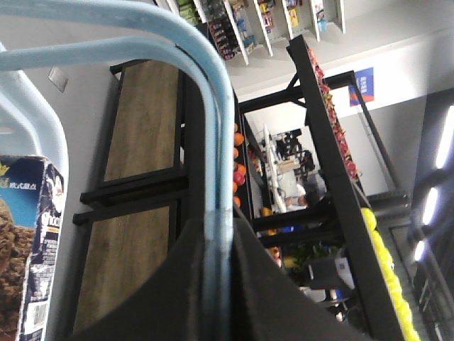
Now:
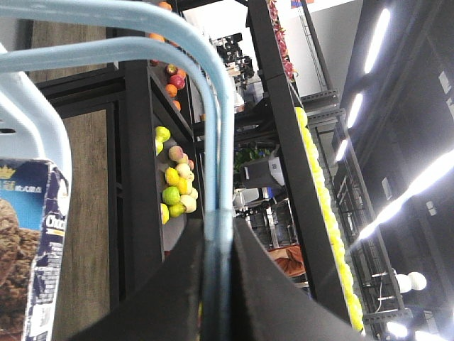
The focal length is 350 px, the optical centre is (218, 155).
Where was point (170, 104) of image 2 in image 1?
hidden
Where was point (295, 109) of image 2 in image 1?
[361, 209]
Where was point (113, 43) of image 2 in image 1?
moved
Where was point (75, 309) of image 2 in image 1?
out of view
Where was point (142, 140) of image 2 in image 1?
hidden
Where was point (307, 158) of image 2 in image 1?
[378, 262]
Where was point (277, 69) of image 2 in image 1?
[339, 169]
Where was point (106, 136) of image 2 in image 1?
[167, 232]
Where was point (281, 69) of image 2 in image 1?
[343, 169]
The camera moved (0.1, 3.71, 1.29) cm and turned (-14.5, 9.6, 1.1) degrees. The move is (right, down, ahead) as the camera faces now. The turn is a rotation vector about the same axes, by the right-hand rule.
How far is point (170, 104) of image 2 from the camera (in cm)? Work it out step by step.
Match in image 1: hidden, so can't triangulate
Depth by eye ≈ 171.7 cm
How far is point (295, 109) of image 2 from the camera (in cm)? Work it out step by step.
Match in image 1: (361, 209)
Lens distortion: small
Without the rotation = (361, 209) rotated by (14.5, -9.6, -1.1) degrees = (296, 117)
Parallax in y = 117 − 109 = 8 px, too small to triangulate
Depth by eye ≈ 165.2 cm
